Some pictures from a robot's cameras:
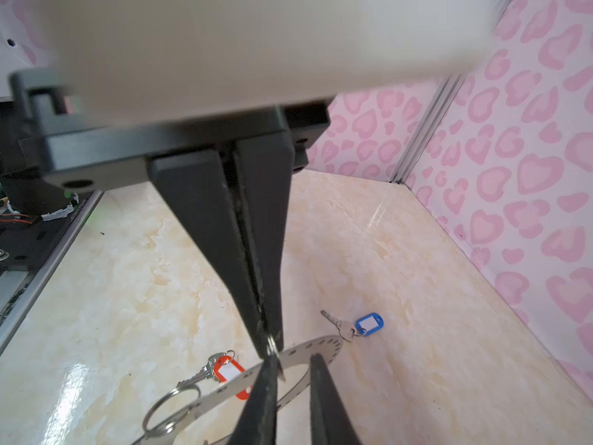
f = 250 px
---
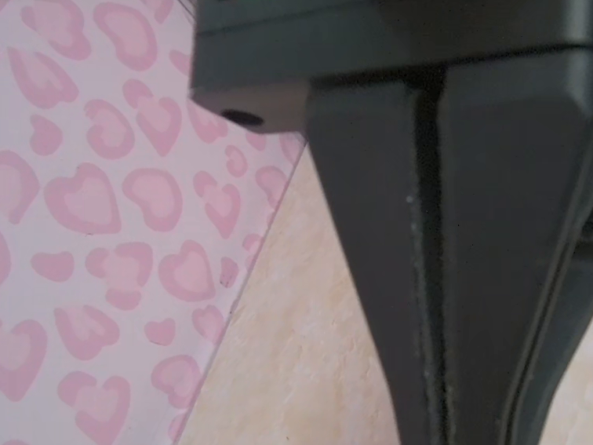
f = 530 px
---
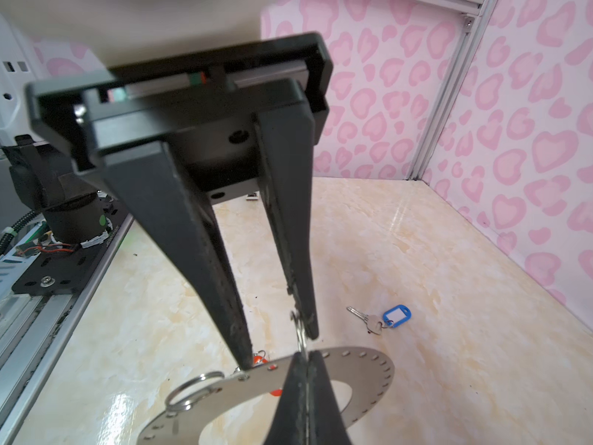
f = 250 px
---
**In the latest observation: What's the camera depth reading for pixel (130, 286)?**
33.9 cm

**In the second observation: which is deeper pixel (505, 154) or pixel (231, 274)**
pixel (231, 274)

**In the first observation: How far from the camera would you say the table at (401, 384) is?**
30.2 cm

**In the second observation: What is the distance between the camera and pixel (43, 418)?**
57.5 cm

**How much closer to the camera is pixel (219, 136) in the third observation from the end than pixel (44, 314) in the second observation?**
52.4 cm

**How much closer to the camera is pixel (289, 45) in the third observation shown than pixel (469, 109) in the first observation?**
51.7 cm

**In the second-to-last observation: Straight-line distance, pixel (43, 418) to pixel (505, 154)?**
60.4 cm

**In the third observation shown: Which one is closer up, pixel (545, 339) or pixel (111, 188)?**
pixel (111, 188)

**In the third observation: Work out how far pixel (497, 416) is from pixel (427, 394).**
7.5 cm

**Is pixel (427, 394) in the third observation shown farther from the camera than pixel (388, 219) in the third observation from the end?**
no

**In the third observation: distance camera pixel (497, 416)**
26.1 cm

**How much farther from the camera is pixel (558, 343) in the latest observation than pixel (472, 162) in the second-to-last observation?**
27.3 cm

